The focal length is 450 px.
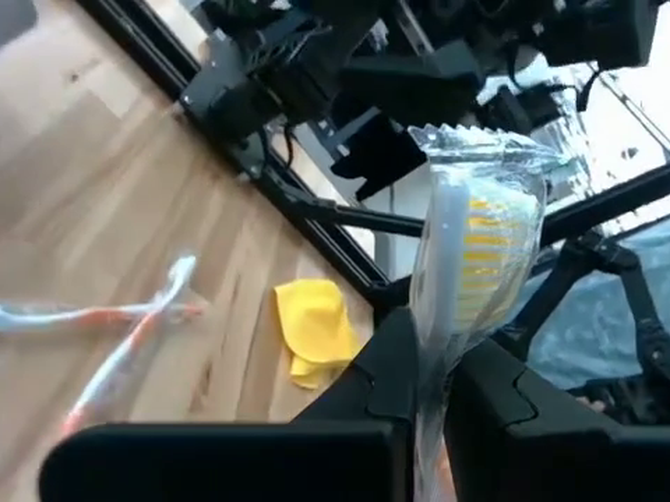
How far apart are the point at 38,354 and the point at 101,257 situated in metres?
0.091

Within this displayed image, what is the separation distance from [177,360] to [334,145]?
1.937m

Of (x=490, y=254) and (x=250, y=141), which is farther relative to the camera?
(x=250, y=141)

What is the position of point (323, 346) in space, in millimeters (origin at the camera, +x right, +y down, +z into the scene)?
(-13, 113, 537)

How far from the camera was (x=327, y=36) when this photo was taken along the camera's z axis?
0.481 meters

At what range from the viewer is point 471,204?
7.4cm

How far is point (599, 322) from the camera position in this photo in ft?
6.877

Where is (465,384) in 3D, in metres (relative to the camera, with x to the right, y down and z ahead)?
(0.020, 0.021, 0.069)

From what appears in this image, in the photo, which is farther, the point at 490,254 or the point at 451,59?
the point at 451,59

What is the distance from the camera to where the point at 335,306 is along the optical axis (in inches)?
22.02

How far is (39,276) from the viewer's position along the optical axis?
0.330 meters

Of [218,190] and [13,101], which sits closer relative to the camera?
[13,101]

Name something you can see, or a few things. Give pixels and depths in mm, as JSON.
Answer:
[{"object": "wrapped toothbrush", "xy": [465, 258], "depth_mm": 74}]

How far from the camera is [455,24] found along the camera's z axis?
0.265 metres

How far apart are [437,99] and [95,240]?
0.289 metres

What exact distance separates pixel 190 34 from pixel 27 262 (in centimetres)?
41.8

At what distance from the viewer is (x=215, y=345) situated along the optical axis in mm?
435

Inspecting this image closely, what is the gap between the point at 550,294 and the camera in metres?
0.806
